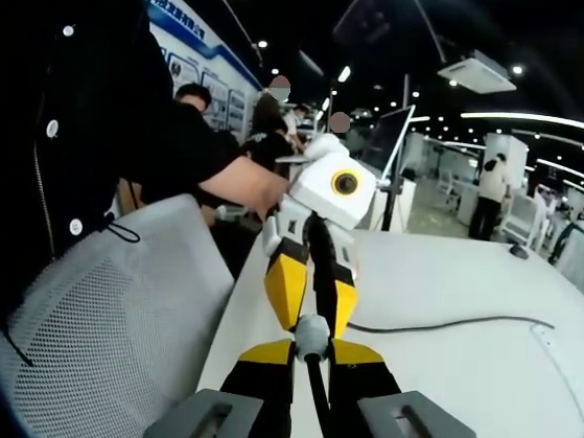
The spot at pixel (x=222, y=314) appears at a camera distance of 311 mm.
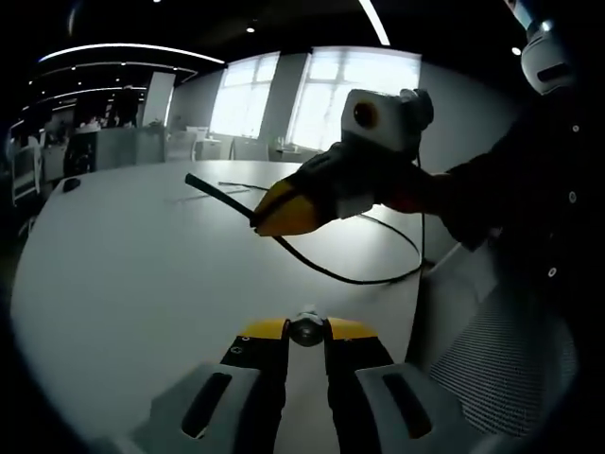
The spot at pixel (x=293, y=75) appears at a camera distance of 2633 mm.
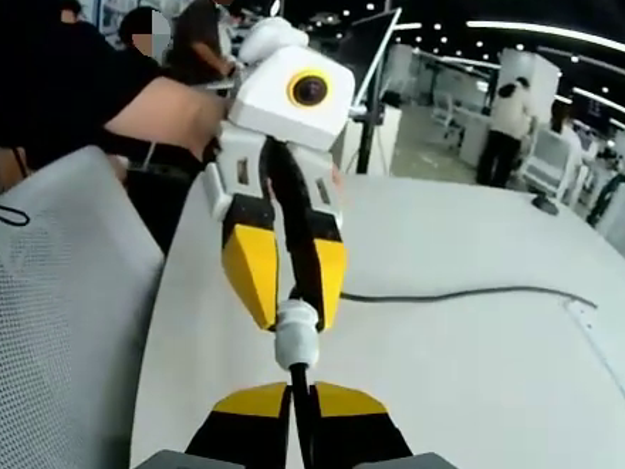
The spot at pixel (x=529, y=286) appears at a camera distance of 388 mm.
